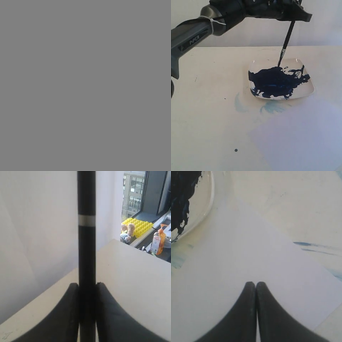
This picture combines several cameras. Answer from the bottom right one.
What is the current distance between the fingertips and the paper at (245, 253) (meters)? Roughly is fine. 0.12 meters, roughly.
